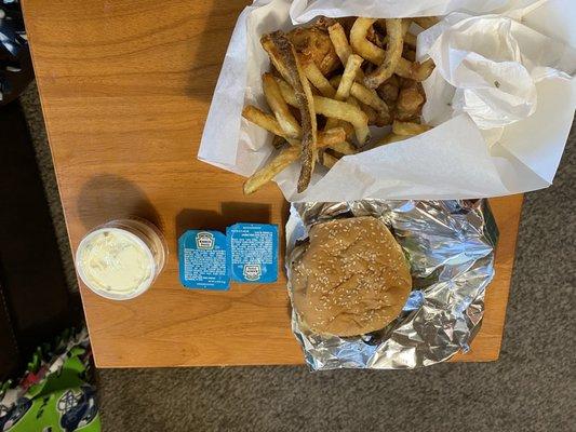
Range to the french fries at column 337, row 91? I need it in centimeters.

77.2 centimetres.

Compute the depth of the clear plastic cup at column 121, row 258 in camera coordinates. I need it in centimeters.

83.5 centimetres.

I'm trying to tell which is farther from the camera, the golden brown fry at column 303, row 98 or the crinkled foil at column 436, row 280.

The crinkled foil.

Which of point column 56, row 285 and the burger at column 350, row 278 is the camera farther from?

Point column 56, row 285.

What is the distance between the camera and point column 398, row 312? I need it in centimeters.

85.3 centimetres.

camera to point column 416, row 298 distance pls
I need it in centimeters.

87.3 centimetres.

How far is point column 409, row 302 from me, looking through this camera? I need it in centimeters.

87.6 centimetres.

